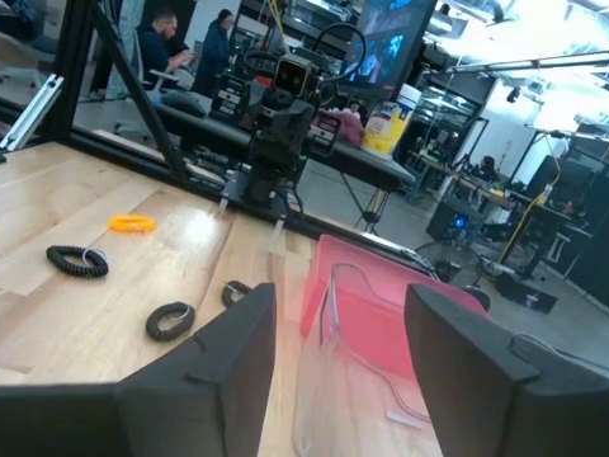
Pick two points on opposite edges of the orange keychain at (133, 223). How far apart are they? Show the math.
Actual size ≈ 5.7 cm
Edges: (109, 223), (155, 223)
Size in the image = 155 - 109 = 46 px
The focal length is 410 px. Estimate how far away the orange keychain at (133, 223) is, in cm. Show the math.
Distance from the camera = focal length * actual size / size in the image = 410 * 5.7 / 46 = 50.8 cm
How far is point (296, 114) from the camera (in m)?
0.535
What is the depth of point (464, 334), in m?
0.076
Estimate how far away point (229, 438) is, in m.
0.062
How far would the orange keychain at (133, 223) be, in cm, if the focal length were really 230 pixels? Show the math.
Distance from the camera = focal length * actual size / size in the image = 230 * 5.7 / 46 = 28.5 cm
